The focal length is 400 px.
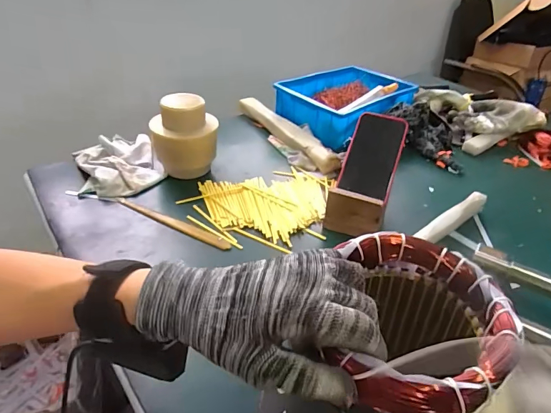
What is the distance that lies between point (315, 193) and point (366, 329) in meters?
0.445

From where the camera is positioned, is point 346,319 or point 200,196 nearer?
point 346,319

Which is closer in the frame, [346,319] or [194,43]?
[346,319]

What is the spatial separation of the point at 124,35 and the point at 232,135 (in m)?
0.678

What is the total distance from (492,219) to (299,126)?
0.387 metres

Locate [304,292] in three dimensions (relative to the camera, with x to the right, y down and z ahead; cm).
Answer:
(1.6, 4.9, 22.8)

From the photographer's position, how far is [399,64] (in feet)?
6.400

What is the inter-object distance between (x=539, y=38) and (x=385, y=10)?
0.677m

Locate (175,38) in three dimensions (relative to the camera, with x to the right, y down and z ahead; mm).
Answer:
(-328, -550, 1297)

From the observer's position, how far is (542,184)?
724 millimetres

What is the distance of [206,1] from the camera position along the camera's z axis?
122.0cm

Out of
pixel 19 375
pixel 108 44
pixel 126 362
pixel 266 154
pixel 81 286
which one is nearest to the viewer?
pixel 81 286

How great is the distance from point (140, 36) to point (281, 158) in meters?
0.811

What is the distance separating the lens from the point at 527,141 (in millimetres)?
870

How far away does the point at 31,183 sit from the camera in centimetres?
64.8

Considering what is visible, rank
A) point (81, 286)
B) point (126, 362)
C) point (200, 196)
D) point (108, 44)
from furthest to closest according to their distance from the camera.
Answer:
1. point (108, 44)
2. point (200, 196)
3. point (126, 362)
4. point (81, 286)

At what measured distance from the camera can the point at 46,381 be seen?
0.910 meters

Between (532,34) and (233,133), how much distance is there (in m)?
1.546

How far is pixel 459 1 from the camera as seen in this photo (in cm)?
168.9

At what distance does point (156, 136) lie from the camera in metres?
0.615

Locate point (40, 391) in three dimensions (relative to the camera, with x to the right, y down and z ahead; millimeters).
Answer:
(-530, 418, 893)

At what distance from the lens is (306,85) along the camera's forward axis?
912 mm

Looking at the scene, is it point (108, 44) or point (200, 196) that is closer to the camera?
point (200, 196)
